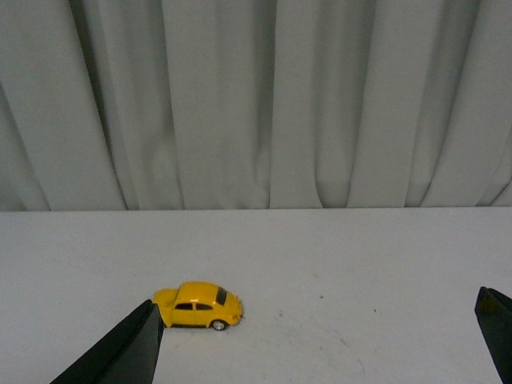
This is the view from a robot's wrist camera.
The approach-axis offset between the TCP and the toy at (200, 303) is 8.6 in.
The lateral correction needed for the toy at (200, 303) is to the left.
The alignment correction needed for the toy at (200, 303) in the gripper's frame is 3.0 in to the left and 8.0 in down.
